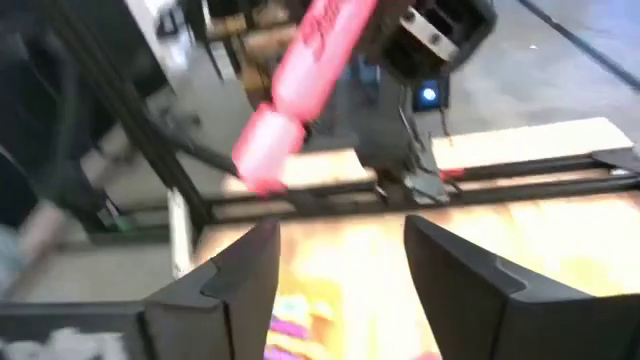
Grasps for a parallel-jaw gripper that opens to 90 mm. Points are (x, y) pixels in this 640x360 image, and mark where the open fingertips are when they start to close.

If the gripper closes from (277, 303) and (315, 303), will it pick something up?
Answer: Yes

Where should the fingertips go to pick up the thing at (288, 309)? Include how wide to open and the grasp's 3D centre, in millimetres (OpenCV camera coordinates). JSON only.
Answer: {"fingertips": [[272, 309], [317, 301]], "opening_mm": 66, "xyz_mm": [-32, 180, 454]}

